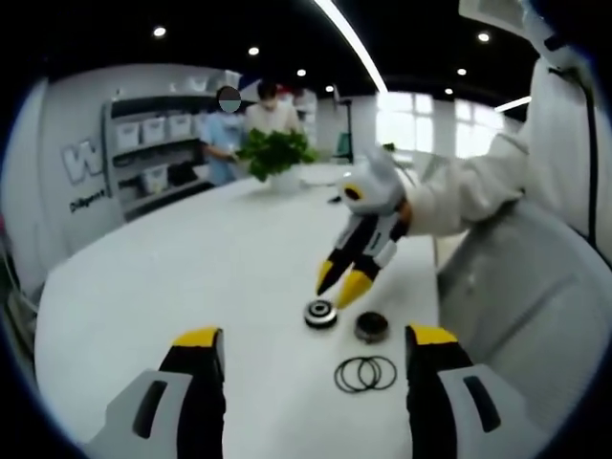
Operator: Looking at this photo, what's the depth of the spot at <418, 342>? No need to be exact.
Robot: 0.08 metres
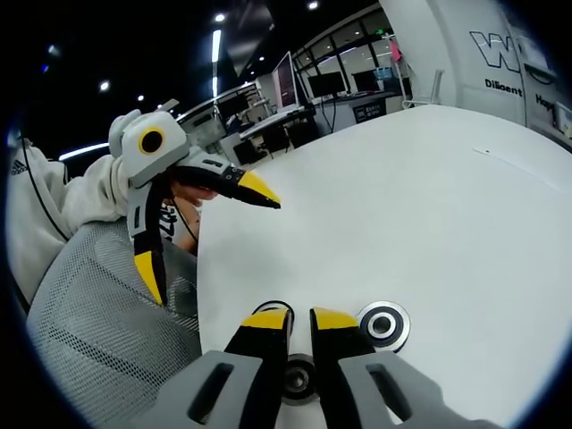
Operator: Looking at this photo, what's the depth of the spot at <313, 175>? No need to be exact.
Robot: 0.37 metres
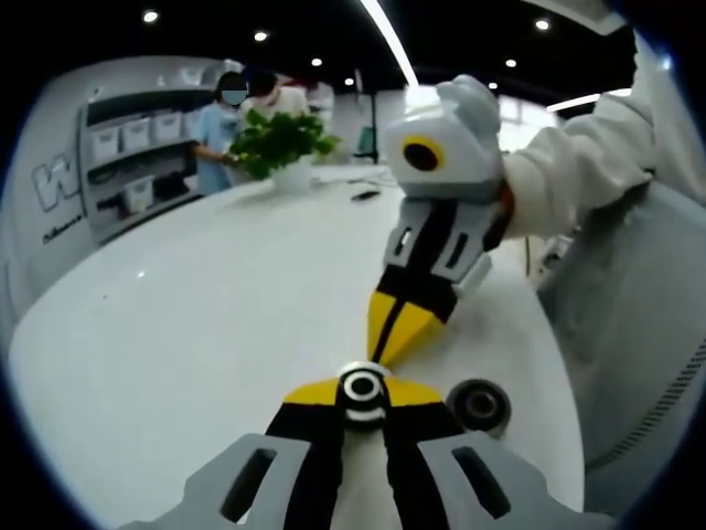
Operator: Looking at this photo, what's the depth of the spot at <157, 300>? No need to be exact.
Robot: 0.22 metres
